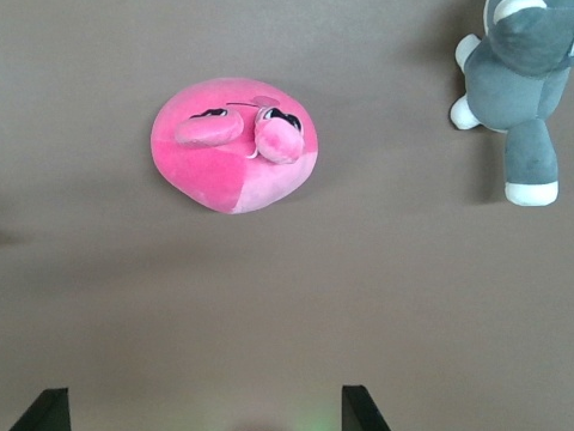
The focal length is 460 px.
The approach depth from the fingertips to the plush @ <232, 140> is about 269 mm.
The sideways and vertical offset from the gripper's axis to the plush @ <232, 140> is 9 mm right and 107 mm up.
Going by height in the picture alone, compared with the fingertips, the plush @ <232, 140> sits higher.
